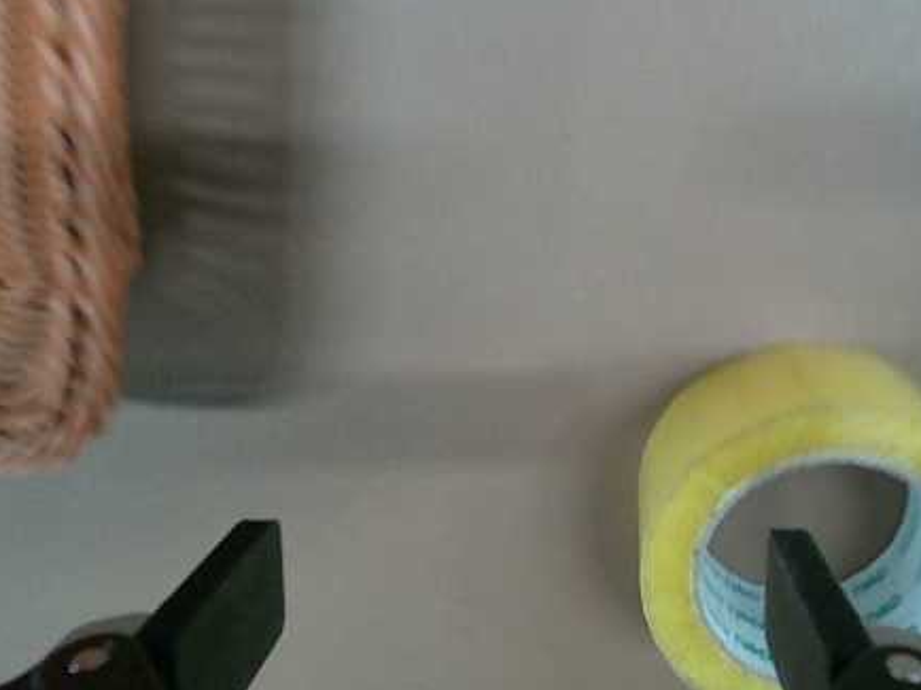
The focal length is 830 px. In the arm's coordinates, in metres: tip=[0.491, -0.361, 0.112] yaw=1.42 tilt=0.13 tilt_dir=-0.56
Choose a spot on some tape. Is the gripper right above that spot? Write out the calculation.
Tape: pixel (771, 412)
Where the gripper would land: (564, 378)
Error right in the image: about 0.062 m
Error up in the image: about 0.003 m
Image right, in the arm's axes = (cos(yaw), sin(yaw)) = (cos(1.42), sin(1.42)) = (0.150, 0.989)
Image up, in the arm's axes = (-sin(yaw), cos(yaw)) = (-0.989, 0.150)
Move = error right * image right + error up * image up = 0.062 * (0.150, 0.989) + 0.003 * (-0.989, 0.150) = (0.006, 0.062) m
New position = tip + move = (0.491, -0.361) + (0.006, 0.062) = (0.497, -0.299) m
Distance to move = sqrt(0.006^2 + 0.062^2) = 0.062 m
Lined up (within 0.02 m)? 0.062 >= 0.02, so no
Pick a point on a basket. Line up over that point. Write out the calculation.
Basket: pixel (11, 173)
Where the gripper would land: (564, 378)
Error right in the image: about -0.176 m
Error up in the image: about 0.071 m
Image right, in the arm's axes = (cos(yaw), sin(yaw)) = (cos(1.42), sin(1.42)) = (0.150, 0.989)
Image up, in the arm's axes = (-sin(yaw), cos(yaw)) = (-0.989, 0.150)
Move = error right * image right + error up * image up = -0.176 * (0.150, 0.989) + 0.071 * (-0.989, 0.150) = (-0.097, -0.163) m
New position = tip + move = (0.491, -0.361) + (-0.097, -0.163) = (0.394, -0.524) m
Distance to move = sqrt((-0.097)^2 + (-0.163)^2) = 0.190 m
Lined up before moving (within 0.02 m)? 0.190 >= 0.02, so no
